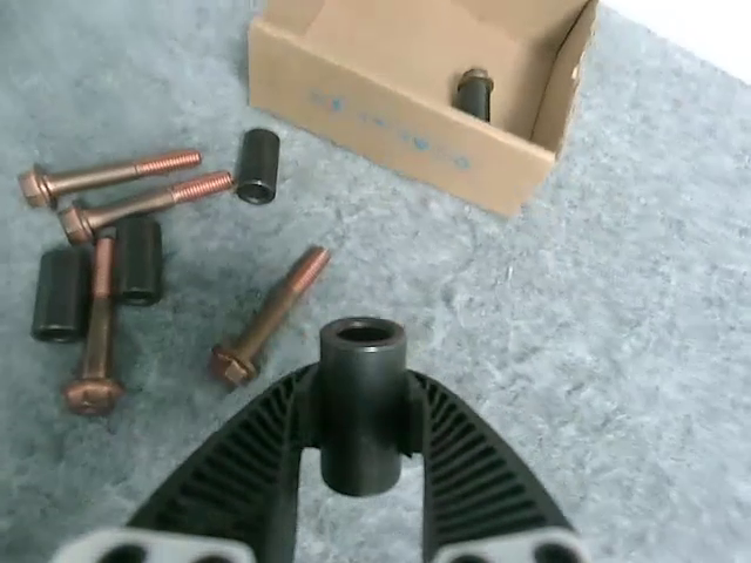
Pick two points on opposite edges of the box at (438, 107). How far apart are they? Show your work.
Physical size ≈ 15.7 cm
Edges: (259, 107), (572, 107)
Size in pixels = 572 - 259 = 313 px
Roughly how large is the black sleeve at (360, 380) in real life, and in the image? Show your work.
Physical size ≈ 4.1 cm
Edges: (358, 316), (366, 495)
Size in pixels = √((366 - 358)² + (495 - 316)²) = 179 px
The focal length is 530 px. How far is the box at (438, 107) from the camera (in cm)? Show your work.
Depth = focal length · physical size / size in pixels = 530 · 15.7 / 313 = 26.6 cm
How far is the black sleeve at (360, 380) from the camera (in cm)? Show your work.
Depth = focal length · physical size / size in pixels = 530 · 4.1 / 179 = 12.1 cm
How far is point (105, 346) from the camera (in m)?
0.20
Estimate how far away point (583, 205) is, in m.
0.30
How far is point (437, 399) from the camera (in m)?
0.12
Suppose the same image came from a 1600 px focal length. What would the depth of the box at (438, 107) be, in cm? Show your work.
Depth = focal length · physical size / size in pixels = 1600 · 15.7 / 313 = 80.3 cm
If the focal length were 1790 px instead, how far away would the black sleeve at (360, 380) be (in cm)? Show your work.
Depth = focal length · physical size / size in pixels = 1790 · 4.1 / 179 = 41.0 cm
